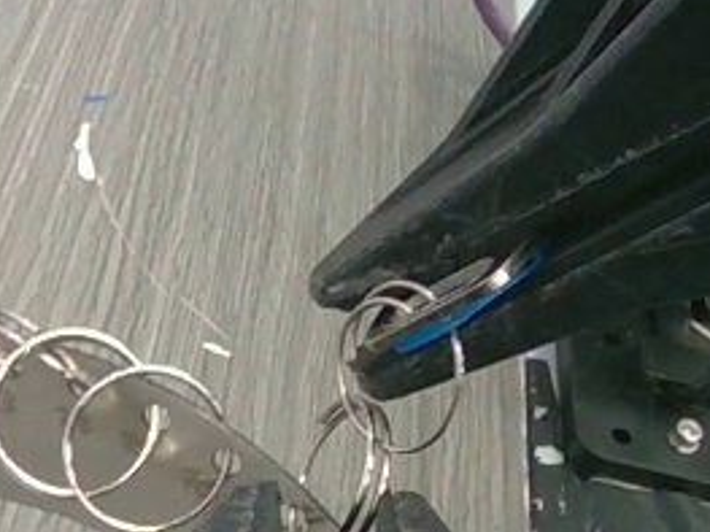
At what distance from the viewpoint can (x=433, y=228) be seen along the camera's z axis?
137mm

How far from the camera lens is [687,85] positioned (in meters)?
0.118

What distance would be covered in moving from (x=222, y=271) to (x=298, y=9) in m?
0.160

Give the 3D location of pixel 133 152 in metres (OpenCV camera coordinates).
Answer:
(-0.074, -0.037, 0.393)

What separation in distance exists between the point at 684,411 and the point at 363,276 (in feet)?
0.796

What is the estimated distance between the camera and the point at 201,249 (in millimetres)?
368

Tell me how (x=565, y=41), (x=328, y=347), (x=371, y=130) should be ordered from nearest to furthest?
(x=565, y=41), (x=328, y=347), (x=371, y=130)

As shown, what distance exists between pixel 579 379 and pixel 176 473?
0.731ft

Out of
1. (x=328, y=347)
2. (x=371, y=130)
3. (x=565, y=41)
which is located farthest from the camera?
(x=371, y=130)

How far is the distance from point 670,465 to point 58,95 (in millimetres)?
235

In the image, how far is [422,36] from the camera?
19.44 inches

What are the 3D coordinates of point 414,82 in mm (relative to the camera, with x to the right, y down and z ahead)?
(23, -71, 468)

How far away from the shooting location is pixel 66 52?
42.0cm

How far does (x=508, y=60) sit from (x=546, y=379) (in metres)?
0.222

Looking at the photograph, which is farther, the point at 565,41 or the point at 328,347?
the point at 328,347

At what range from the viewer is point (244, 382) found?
33.5 cm

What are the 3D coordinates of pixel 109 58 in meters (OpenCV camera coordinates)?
(-0.088, -0.074, 0.425)

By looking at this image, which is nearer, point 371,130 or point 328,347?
point 328,347

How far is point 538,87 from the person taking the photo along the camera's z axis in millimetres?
157

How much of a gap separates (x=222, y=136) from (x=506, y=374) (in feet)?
0.429

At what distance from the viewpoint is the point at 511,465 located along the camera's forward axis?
1.112 feet

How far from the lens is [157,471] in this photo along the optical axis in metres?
0.156
